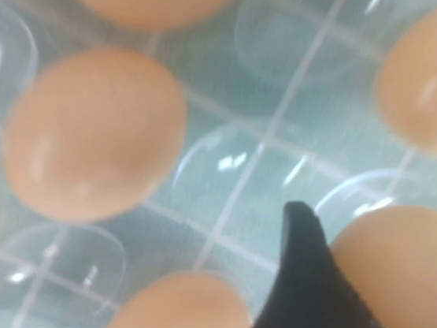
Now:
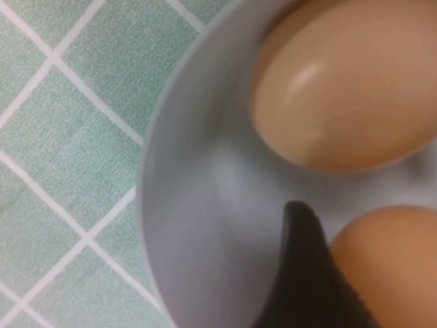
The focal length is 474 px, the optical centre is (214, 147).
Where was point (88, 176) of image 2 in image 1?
out of view
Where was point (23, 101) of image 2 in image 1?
out of view
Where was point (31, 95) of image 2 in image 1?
out of view
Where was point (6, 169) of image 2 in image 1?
out of view
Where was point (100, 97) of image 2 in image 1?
out of view
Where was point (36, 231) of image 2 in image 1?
out of view
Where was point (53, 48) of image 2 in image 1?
out of view
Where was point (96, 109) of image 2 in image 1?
out of view
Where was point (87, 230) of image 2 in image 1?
out of view
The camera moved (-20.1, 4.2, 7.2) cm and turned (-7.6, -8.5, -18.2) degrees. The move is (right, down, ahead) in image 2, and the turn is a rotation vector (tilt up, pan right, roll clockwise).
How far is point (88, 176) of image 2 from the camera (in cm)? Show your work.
Match in image 1: out of view, so can't triangulate
Depth: about 16.7 cm
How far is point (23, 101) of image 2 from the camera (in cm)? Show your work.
Match in image 1: out of view, so can't triangulate
Depth: about 16.4 cm
